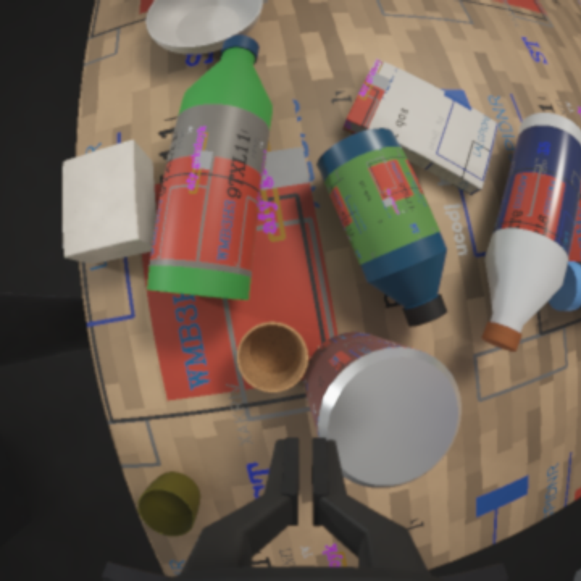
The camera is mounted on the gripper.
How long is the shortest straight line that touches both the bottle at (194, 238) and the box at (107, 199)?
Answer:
1 cm
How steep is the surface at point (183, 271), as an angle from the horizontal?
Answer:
3 degrees
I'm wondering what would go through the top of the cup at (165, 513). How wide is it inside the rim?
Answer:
4 cm
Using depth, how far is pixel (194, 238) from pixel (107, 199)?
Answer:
8 cm
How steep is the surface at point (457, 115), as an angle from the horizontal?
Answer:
0 degrees
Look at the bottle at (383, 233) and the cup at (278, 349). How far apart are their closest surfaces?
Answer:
6 cm
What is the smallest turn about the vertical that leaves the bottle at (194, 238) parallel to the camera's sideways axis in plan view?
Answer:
84 degrees
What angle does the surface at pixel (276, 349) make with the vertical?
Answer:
90 degrees
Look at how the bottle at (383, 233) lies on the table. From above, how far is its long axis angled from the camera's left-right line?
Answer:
68 degrees
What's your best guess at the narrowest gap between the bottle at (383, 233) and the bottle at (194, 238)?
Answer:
4 cm
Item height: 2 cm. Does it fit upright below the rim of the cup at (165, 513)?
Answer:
yes
